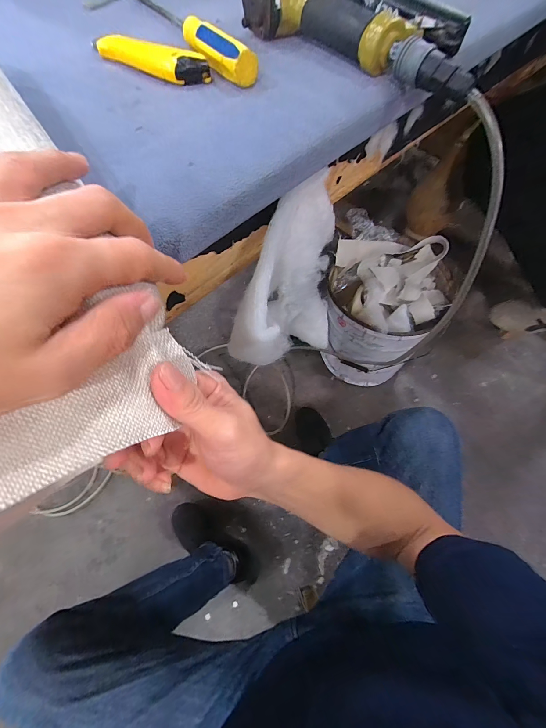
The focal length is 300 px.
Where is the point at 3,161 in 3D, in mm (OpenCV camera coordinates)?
(-120, -90, 133)

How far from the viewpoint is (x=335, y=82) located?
0.30m

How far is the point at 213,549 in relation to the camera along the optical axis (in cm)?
65.2

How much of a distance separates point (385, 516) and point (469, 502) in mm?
614

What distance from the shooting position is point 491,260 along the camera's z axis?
92.2 cm

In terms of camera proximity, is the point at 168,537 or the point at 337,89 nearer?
the point at 337,89

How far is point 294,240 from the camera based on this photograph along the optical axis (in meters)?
0.36

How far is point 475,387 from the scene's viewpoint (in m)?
0.87

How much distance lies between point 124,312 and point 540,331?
42.40 inches

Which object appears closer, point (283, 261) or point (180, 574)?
point (283, 261)

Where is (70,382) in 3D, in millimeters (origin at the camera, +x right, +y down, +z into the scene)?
(-82, 7, 120)

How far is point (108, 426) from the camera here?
146 mm

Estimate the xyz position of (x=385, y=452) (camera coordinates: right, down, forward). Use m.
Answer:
(0.177, 0.139, 0.471)

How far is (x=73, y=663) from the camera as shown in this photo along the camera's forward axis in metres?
0.39

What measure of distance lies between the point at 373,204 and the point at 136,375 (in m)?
1.46

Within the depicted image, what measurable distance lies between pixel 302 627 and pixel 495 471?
66.1cm

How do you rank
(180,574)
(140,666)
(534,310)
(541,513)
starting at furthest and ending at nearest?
(534,310) → (541,513) → (180,574) → (140,666)

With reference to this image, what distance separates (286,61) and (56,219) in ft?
1.10

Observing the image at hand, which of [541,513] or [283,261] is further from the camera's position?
[541,513]

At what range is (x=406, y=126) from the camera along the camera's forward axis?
0.39m

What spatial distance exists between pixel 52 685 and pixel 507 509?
0.92 metres

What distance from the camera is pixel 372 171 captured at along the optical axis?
41.0 centimetres

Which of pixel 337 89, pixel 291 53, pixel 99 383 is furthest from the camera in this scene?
pixel 291 53
